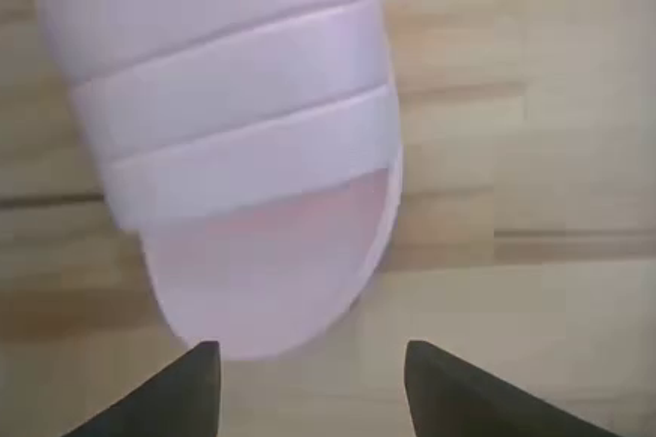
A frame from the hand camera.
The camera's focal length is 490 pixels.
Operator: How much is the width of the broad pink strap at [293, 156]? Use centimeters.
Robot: 2 centimeters.
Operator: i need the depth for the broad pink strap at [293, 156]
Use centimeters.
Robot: 14 centimeters.
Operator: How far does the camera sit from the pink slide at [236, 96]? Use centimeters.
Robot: 14 centimeters.
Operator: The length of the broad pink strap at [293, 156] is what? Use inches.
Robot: 4 inches.
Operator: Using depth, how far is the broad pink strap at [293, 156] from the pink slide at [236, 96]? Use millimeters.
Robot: 24 millimeters.
